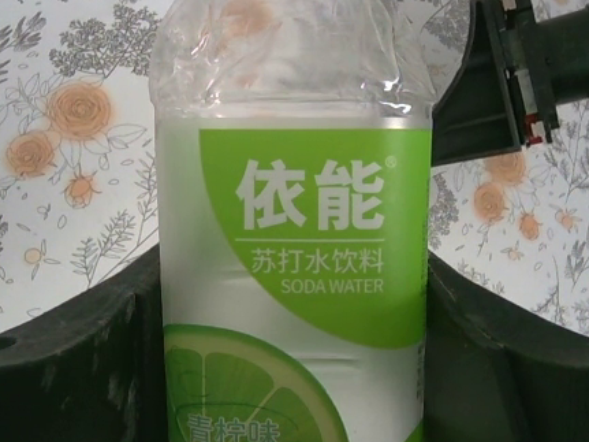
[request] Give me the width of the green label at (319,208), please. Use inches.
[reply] roughly 1.5 inches
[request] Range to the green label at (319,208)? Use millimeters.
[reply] It's about 93 millimeters away.
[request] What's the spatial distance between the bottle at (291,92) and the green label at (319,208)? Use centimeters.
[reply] I get 2.1 centimeters.
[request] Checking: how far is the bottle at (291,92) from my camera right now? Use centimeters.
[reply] I'd say 9.5 centimeters.
